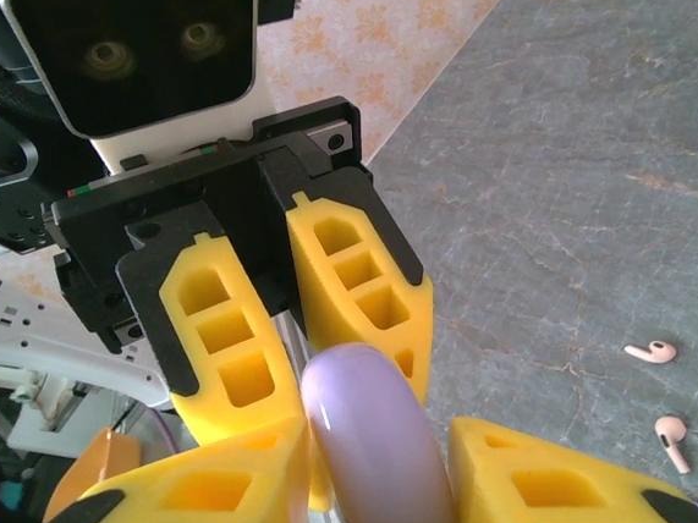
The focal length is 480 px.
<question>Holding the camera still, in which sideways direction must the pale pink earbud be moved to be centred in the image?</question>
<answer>left</answer>
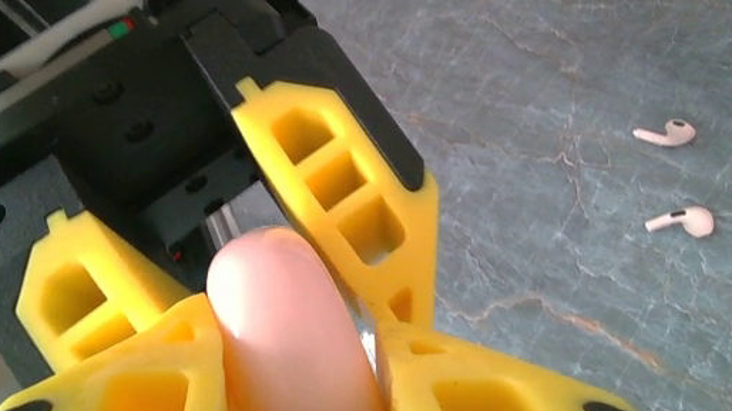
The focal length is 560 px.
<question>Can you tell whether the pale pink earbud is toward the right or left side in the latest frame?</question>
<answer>right</answer>
